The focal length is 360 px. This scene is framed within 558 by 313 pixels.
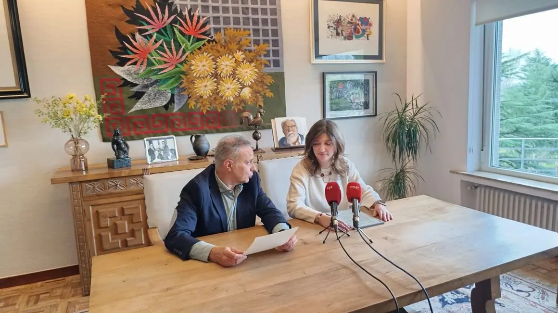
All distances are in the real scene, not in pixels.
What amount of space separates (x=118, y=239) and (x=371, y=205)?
1.77 meters

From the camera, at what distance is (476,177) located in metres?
3.07

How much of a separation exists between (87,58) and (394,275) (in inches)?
104

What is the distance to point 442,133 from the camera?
342 cm

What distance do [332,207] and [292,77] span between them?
2108 mm

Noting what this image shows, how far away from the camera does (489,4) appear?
2.85m

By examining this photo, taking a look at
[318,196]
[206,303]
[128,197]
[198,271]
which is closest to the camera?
[206,303]

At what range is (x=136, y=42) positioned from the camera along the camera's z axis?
9.16 ft

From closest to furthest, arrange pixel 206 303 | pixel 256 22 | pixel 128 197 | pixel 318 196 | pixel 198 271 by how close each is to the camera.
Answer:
pixel 206 303, pixel 198 271, pixel 318 196, pixel 128 197, pixel 256 22

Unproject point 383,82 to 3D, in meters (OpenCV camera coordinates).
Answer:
(1.06, -0.76, 3.70)

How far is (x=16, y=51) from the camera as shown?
2.54 m

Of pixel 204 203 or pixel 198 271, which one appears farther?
pixel 204 203

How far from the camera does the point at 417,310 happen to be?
7.05 feet

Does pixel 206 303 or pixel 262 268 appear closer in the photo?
pixel 206 303

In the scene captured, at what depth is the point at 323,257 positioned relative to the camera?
1348 mm

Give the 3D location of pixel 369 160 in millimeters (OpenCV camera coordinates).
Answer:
(937, 40, 3762)

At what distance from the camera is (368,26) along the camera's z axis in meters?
3.52

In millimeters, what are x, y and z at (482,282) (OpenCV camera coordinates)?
(887, 550, 1580)

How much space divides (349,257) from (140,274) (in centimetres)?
75

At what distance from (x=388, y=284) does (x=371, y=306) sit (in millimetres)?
137

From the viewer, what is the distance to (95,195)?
246cm

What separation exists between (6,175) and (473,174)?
369cm

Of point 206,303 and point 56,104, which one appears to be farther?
point 56,104
